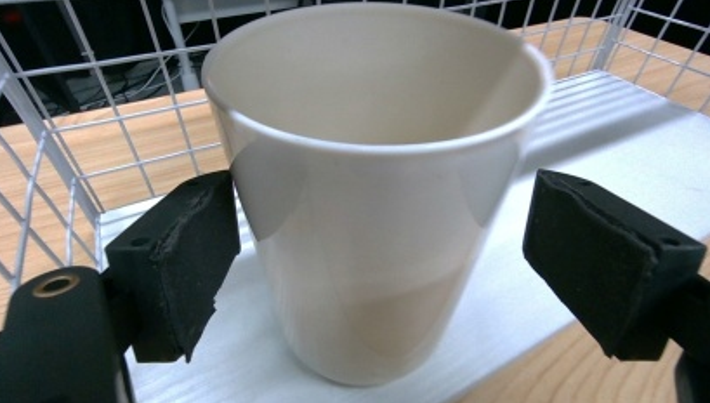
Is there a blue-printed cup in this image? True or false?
false
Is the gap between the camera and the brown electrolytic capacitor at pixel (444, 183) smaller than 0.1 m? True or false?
not visible
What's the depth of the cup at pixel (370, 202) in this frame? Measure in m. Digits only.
0.064
